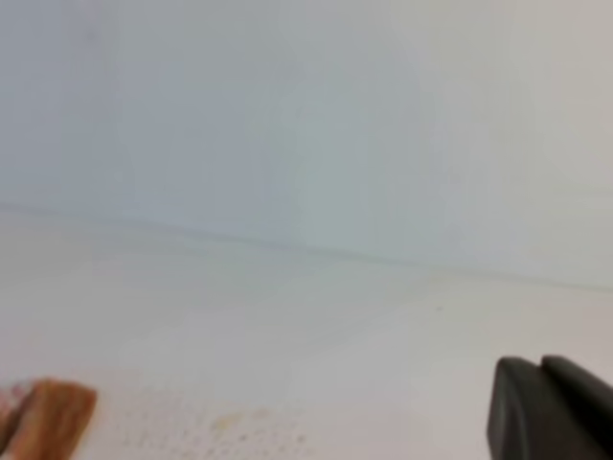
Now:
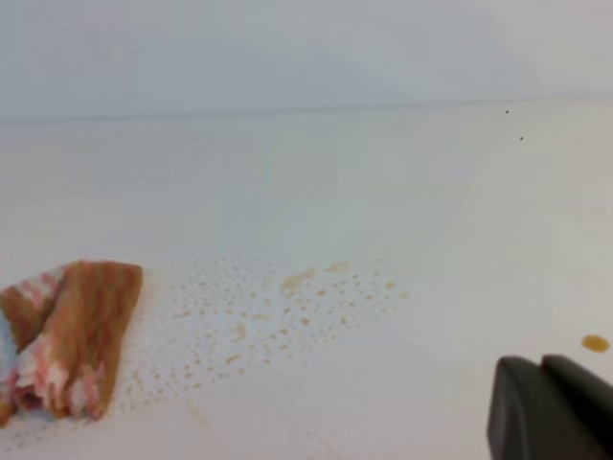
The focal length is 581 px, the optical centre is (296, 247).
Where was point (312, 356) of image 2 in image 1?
out of view
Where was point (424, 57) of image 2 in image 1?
[369, 228]
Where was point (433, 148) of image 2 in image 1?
[363, 308]
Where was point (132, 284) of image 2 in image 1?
[87, 408]
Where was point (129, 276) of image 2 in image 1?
[86, 400]
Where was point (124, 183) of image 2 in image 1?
[95, 300]
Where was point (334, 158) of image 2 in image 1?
[279, 304]
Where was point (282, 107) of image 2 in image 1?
[244, 245]
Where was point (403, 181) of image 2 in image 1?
[332, 338]
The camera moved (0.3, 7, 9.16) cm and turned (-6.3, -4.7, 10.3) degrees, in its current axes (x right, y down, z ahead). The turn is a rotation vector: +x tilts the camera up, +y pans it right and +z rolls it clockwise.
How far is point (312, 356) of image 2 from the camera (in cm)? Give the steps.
Same point in image 1: out of view, so can't triangulate
Depth by eye ≈ 33.3 cm
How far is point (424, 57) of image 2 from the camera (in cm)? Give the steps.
Same point in image 1: (369, 228)
Lens distortion: small
Without the rotation = (369, 228) rotated by (6.3, 4.7, -10.3) degrees = (408, 146)
Parallax in y = 146 - 57 = 89 px
Pixels from centre = 146 - 247 = -101 px
Depth = (focal length · move down - pixels from centre · move ahead) / parallax = (581 · 7 - (-101) · 9.16) / 89 = (4067 - (-925.16)) / 89 = 4992.16 / 89 = 56.1 cm
